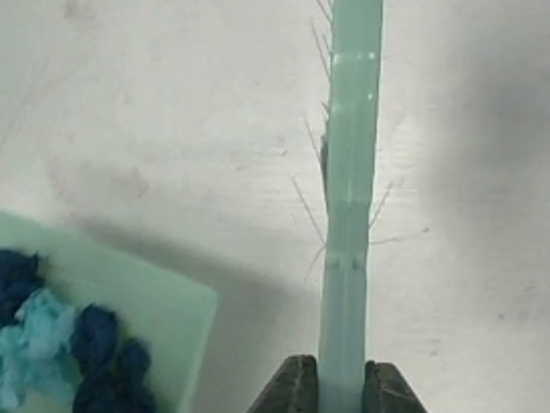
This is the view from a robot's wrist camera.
If I'm looking through this camera, how far away is the surface at x=496, y=154?
=> 35.6 centimeters
If I'm looking through this camera, how far away is the surface at x=33, y=172?
=> 45.0 centimeters
If I'm looking through this camera, how far away is the surface at x=440, y=383?
=> 36.3 centimeters
If I'm looking through this camera, how far away is the surface at x=337, y=365?
=> 12.9 centimeters
